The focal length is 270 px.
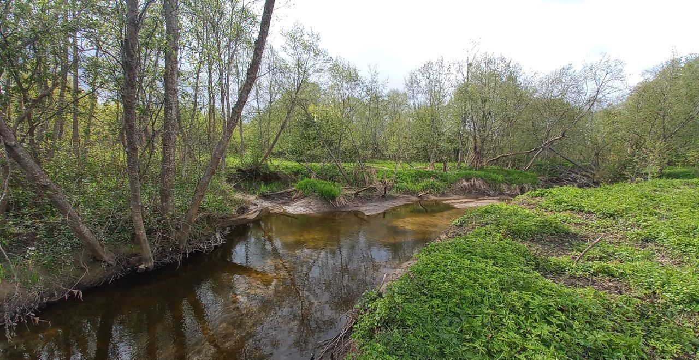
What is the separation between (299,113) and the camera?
15.9 metres

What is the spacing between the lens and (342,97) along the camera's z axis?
51.9ft

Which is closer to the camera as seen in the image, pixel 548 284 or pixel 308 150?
pixel 548 284

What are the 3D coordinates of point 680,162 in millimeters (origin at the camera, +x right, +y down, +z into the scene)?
(25592, -1331, 20656)

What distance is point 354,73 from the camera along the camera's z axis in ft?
50.2

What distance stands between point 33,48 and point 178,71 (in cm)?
251

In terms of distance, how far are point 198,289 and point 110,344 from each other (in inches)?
78.0

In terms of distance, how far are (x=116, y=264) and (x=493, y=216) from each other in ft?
36.8

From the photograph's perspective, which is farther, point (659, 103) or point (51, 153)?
point (659, 103)

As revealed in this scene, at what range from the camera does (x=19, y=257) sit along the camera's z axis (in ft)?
15.6

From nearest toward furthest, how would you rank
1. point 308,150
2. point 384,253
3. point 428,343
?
point 428,343 < point 384,253 < point 308,150

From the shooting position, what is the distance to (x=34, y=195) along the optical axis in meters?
5.97

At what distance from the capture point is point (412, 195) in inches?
739

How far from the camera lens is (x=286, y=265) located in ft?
27.3

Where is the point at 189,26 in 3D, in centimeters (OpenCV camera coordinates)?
(-482, -464, 805)

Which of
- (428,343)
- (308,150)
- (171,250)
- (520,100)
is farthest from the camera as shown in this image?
(520,100)

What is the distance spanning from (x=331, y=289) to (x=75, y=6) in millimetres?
7934

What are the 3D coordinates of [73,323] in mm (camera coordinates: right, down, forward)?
(-5516, 2870, 5344)

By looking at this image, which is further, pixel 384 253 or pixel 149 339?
pixel 384 253

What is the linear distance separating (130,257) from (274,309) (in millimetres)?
4260

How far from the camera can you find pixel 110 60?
6.12m

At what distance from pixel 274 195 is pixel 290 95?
5.95 m

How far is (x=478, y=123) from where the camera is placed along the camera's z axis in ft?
71.8
